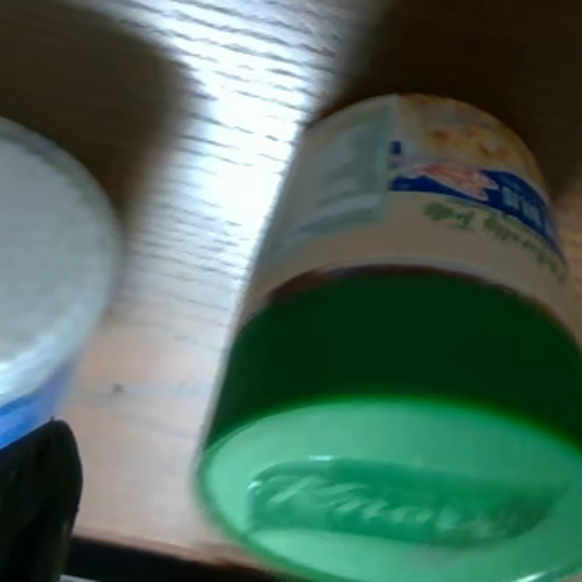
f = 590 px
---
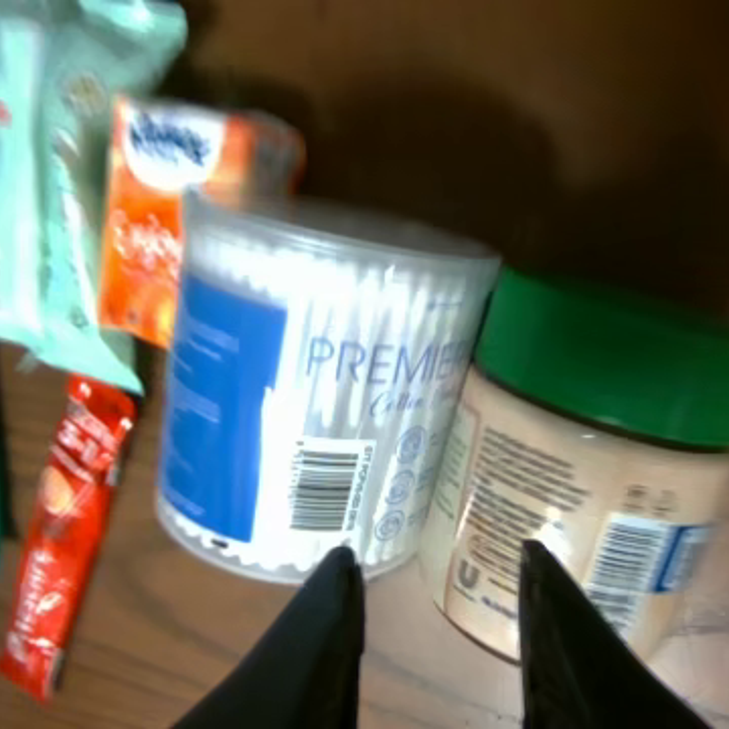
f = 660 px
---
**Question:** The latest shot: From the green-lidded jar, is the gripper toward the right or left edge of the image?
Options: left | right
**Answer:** left

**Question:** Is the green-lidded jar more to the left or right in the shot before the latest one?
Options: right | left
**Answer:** right

